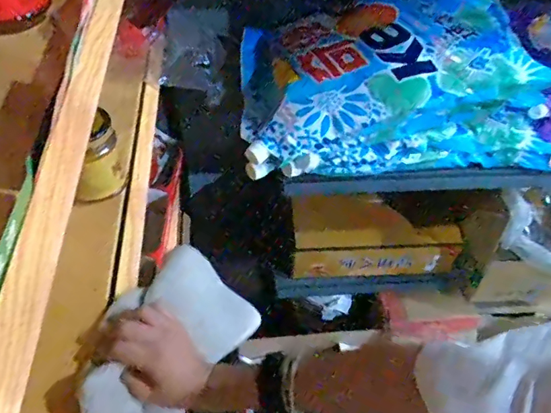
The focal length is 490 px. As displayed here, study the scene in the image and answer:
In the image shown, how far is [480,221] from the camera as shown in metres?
1.080

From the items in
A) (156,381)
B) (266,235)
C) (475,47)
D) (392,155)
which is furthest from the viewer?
(266,235)

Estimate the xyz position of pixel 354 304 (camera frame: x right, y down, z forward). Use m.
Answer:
(0.202, 0.251, 1.247)

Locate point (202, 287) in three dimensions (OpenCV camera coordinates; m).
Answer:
(-0.106, 0.118, 0.714)

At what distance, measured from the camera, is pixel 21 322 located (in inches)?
10.71

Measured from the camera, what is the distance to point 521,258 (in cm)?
105.9

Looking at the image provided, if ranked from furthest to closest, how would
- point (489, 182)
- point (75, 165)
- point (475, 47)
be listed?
point (489, 182) > point (475, 47) > point (75, 165)

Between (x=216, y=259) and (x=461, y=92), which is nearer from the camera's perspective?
(x=461, y=92)

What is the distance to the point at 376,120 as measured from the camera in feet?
2.682

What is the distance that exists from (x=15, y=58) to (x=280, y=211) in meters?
0.665

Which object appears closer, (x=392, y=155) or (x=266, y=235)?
(x=392, y=155)

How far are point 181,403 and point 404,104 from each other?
57.1cm

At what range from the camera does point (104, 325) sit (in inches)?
18.78

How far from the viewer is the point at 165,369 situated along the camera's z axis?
0.474 m

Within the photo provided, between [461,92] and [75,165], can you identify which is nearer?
[75,165]

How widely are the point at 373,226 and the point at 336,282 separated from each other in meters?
0.196

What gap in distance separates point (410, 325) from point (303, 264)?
1.187 feet

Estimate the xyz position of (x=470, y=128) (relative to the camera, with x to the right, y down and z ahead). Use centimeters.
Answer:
(35.2, -14.0, 87.2)

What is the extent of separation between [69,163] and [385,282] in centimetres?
98.2

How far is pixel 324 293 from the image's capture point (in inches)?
48.03

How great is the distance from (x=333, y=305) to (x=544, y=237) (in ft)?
1.665

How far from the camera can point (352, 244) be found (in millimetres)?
1127

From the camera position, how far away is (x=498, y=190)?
0.997 metres
